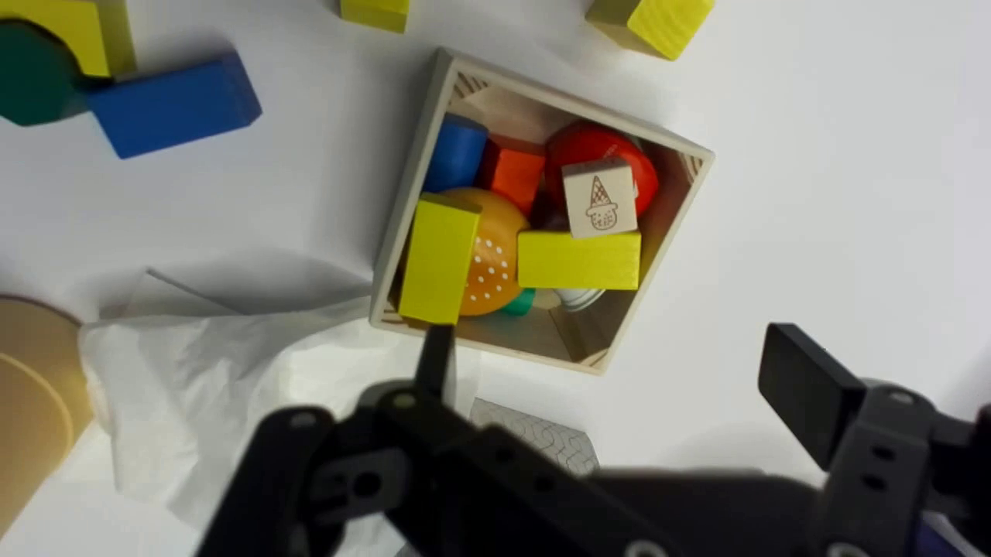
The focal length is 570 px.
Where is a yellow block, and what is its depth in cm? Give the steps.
Pixel: (566, 261)
Endpoints: (518, 259), (639, 261)
Size in pixels = sqrt((639 - 518)^2 + (261 - 259)^2) = 121 px
Physical size ≈ 6.1 cm
Distance from the camera = focal length * physical size / size in pixels = 570 * 6.1 / 121 = 28.7 cm
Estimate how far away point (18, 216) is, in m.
0.29
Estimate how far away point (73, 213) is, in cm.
29.5
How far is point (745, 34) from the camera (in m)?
0.31
